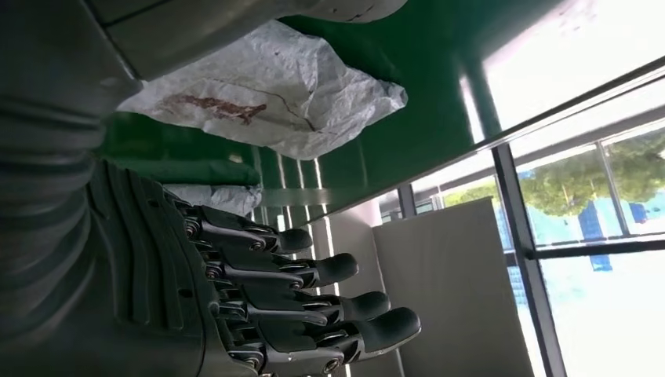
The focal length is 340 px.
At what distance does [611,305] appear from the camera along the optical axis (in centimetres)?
201.5

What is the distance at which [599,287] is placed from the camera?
6.783 ft

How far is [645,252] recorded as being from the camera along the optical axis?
6.178 feet

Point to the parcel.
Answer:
[267,87]
